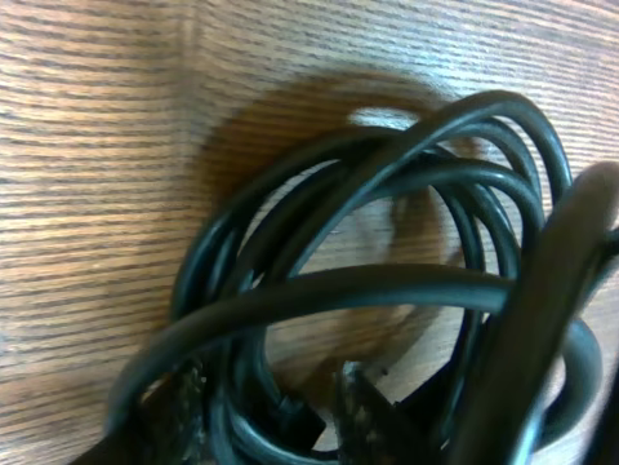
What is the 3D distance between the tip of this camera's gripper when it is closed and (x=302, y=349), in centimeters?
3.1

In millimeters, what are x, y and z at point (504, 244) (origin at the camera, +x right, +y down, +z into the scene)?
(57, 4, 126)

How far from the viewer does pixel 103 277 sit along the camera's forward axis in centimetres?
8.6

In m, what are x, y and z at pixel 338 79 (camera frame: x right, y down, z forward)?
(0.007, -0.035, 0.098)

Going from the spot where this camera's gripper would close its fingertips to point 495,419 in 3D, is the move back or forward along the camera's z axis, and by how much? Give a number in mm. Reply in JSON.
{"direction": "back", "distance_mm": 47}

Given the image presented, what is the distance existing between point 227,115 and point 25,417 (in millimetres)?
81

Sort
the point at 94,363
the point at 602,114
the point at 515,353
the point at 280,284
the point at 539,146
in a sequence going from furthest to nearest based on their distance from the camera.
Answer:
the point at 602,114, the point at 539,146, the point at 94,363, the point at 280,284, the point at 515,353

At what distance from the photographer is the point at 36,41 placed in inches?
2.58

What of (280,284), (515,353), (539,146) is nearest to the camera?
(515,353)

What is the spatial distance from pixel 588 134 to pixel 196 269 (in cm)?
15.0

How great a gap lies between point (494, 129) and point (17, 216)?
0.108 meters

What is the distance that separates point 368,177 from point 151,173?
0.045 m

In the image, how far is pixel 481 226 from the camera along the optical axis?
136 millimetres

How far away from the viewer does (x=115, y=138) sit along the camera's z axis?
0.254 feet

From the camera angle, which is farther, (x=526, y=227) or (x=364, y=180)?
(x=526, y=227)

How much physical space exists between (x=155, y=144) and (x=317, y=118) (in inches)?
1.49

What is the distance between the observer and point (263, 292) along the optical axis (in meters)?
0.072

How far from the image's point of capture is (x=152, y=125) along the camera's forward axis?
0.262 feet

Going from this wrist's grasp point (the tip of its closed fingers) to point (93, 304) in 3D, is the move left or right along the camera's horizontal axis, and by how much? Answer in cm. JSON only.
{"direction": "left", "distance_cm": 3.8}

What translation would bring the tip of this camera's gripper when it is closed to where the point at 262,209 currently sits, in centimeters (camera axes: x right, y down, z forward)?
(-0.2, -3.9, 0.3)

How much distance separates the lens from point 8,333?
0.080 meters

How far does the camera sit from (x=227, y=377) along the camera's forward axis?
9.4 centimetres

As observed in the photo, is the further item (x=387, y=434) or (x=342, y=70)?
(x=342, y=70)

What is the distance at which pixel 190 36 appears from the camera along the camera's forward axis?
0.255 ft

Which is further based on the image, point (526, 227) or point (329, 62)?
point (526, 227)

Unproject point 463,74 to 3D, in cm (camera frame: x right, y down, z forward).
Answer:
(4.2, -4.3, 11.7)
